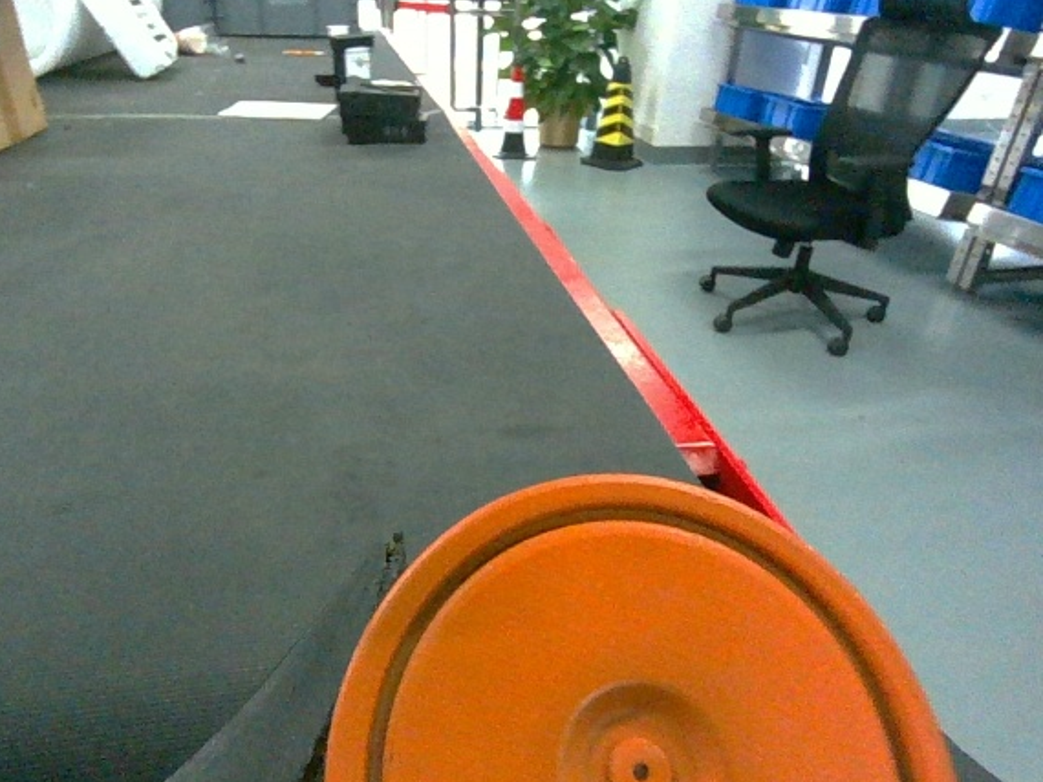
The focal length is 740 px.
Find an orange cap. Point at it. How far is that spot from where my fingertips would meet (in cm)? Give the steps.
Where the fingertips would meet: pixel (536, 562), depth ~ 10.1 cm
Orange cap: pixel (641, 673), depth ~ 7.2 cm
Ahead = object depth - fingertip depth = 7.2 - 10.1 = -2.9 cm
Right of the fingertips ~ 0.8 cm
Down from the fingertips ~ 0.4 cm
Distance = sqrt(ahead**2 + right**2 + down**2) = sqrt((-2.9)**2 + 0.8**2 + 0.4**2) = 3.0 cm
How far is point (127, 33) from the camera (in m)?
1.804
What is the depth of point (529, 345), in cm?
65.4
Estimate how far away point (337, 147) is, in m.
1.263
